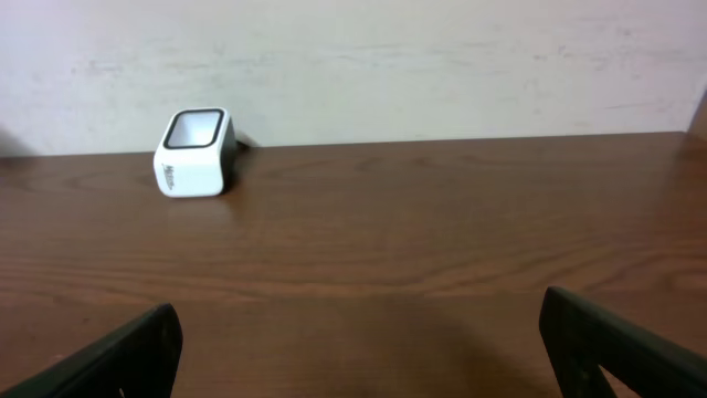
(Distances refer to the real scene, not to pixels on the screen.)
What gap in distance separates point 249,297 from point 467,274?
0.20 m

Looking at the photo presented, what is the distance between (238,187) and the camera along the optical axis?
50.0 centimetres

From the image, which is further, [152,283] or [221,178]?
[221,178]

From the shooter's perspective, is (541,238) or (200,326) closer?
(200,326)

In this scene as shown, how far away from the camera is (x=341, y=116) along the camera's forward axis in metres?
0.59

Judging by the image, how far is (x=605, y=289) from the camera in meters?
0.31

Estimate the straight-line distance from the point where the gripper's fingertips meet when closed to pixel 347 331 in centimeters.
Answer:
20.7

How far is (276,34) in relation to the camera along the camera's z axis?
1.725 ft

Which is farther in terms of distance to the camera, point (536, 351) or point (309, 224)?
point (309, 224)

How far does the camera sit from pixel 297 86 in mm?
565

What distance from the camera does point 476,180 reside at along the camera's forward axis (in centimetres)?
48.9

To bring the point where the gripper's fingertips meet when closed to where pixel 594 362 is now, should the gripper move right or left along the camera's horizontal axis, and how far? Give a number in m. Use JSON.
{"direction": "right", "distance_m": 0.053}

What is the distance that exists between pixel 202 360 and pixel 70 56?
54.2 cm

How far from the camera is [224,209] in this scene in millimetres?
454

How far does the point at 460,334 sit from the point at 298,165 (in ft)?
1.17

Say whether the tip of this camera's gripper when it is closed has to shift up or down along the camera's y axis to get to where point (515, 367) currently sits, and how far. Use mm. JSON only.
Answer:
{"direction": "down", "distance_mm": 87}

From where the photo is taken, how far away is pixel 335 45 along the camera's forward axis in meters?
0.53

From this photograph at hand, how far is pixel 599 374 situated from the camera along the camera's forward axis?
0.261 feet

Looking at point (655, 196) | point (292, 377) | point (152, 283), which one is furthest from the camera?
point (655, 196)

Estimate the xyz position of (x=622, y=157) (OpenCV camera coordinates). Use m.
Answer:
(0.405, -0.059, 0.528)

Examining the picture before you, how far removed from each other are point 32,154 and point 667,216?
959 millimetres

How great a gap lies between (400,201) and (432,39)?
0.844 ft

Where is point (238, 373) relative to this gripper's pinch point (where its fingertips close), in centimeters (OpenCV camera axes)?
(-8.2, 9.4, 16.7)

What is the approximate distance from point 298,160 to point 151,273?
0.898 ft

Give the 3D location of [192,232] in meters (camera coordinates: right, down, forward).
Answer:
(-0.182, 0.041, 0.415)

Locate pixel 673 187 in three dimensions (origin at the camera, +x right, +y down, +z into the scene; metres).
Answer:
(0.410, -0.013, 0.451)

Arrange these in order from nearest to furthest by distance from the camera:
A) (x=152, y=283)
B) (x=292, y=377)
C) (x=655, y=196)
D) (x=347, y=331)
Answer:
(x=292, y=377) → (x=347, y=331) → (x=152, y=283) → (x=655, y=196)
